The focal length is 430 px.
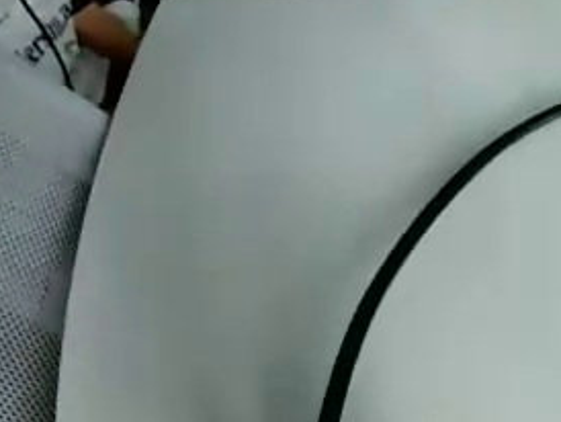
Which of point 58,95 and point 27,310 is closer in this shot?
point 27,310

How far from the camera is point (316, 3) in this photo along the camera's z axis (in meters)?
0.300

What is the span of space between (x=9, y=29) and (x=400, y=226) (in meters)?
0.617

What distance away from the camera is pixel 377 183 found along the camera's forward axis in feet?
0.580

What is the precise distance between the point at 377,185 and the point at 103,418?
0.143m

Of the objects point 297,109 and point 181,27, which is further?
point 181,27

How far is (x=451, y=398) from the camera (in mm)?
117

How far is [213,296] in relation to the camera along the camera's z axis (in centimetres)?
16.2

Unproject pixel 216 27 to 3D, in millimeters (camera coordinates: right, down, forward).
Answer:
(-50, -143, 312)

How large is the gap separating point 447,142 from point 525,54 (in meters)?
0.100

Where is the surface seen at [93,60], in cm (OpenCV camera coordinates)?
(-32.8, -28.4, 69.3)

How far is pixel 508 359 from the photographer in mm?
120

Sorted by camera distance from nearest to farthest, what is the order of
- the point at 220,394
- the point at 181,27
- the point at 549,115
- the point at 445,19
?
1. the point at 220,394
2. the point at 549,115
3. the point at 445,19
4. the point at 181,27

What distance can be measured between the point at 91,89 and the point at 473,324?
2.360 feet

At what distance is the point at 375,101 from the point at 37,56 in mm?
565

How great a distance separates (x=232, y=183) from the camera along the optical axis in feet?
0.649

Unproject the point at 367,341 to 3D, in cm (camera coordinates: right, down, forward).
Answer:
(2.9, 4.2, 13.6)

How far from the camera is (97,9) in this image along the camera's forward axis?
2.253 feet

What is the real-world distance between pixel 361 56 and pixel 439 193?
0.117 m

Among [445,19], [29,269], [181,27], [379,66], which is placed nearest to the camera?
[29,269]

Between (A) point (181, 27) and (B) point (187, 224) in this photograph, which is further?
(A) point (181, 27)

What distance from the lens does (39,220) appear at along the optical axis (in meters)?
0.221

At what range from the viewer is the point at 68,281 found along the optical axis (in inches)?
8.46
